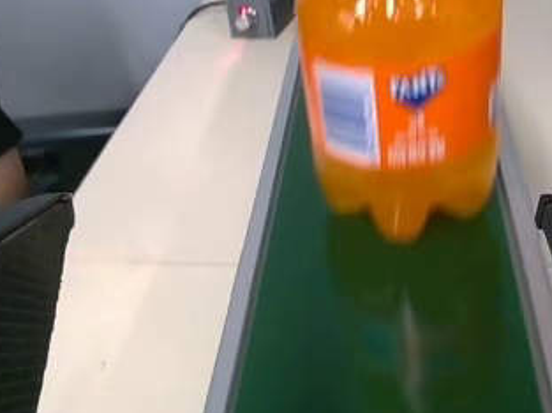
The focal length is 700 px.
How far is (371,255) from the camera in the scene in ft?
0.78

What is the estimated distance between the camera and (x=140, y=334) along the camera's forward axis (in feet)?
1.07

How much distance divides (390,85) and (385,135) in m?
0.02

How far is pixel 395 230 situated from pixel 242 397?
0.08 metres

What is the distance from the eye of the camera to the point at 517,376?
7.54 inches

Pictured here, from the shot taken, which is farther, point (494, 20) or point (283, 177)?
point (283, 177)

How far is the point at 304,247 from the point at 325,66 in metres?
0.06

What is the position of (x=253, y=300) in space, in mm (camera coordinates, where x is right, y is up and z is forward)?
(-8, -31, 232)

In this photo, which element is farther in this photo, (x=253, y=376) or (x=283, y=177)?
(x=283, y=177)

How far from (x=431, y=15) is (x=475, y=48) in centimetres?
1.7

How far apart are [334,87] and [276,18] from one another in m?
0.33

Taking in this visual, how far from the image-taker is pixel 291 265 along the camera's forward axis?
24.2 cm

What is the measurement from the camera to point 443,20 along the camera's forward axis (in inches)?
8.20

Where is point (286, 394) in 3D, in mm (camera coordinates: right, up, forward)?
(3, -52, 199)

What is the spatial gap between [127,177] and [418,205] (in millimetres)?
253

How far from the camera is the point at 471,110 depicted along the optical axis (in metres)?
0.22

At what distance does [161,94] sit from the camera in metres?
0.52

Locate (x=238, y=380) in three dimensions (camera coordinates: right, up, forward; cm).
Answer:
(-1.1, -5.0, 20.7)

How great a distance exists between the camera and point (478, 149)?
0.23 metres

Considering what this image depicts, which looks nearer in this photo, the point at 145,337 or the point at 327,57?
the point at 327,57

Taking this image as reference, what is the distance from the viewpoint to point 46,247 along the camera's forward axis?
0.09 meters
